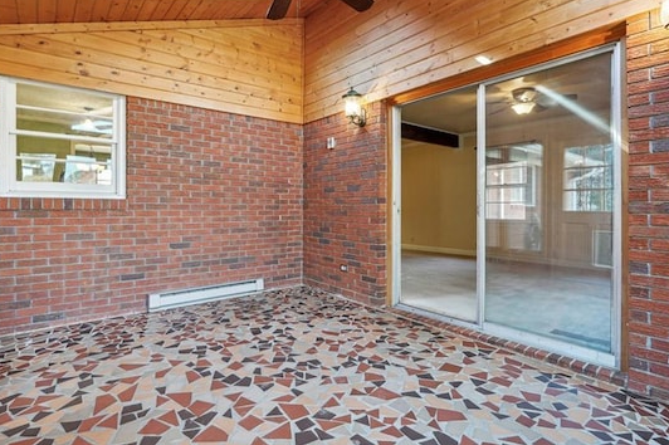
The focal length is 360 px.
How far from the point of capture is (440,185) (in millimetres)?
9575

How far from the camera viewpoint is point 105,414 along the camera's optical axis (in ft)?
6.64

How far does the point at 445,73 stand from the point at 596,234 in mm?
1847

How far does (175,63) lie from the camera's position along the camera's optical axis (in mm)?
4026

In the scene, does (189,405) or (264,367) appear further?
(264,367)

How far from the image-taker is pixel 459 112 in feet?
18.4

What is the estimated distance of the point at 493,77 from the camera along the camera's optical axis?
3192mm

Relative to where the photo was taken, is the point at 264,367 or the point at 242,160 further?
the point at 242,160

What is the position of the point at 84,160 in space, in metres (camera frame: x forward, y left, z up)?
(3.60, 2.53, 0.63)

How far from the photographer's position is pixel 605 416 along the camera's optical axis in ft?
6.78

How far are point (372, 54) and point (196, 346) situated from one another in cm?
351

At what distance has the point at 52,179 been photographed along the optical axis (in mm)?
3433

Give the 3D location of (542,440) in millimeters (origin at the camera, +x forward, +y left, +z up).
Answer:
(1848, -1026, -1075)

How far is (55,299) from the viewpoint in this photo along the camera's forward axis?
342 centimetres

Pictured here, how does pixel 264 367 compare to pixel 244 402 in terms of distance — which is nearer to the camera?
pixel 244 402

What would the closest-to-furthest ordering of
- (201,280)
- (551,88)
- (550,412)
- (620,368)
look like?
1. (550,412)
2. (620,368)
3. (551,88)
4. (201,280)

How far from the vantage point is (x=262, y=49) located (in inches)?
185

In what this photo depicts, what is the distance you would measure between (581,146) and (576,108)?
296 mm

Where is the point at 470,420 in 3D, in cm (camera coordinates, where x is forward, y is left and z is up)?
(202, -74, -107)

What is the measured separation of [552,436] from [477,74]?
2770mm

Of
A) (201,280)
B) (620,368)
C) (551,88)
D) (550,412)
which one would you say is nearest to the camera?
(550,412)

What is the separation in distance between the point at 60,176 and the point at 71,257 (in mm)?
795

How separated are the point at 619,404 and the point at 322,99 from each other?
4199 millimetres
